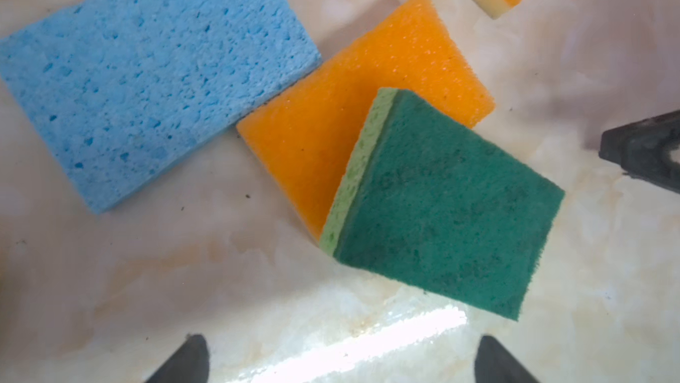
If the orange sponge at x=302, y=132 drifted to the left in the image and the green sponge at x=443, y=214 didn't move, would the two get closer horizontally? Answer: no
If the photo were rotated a quarter turn counterclockwise, would the blue sponge at x=131, y=75 end up nearer the bottom or top? Answer: bottom
Making a two-panel strip of the blue sponge at x=131, y=75 and the orange sponge at x=302, y=132 arranged as they are in the photo, which panel goes on the left, the blue sponge at x=131, y=75 or the orange sponge at x=302, y=132? Answer: the blue sponge
Would the green sponge at x=443, y=214 have to move rightward in the picture to reach its centre? Answer: no
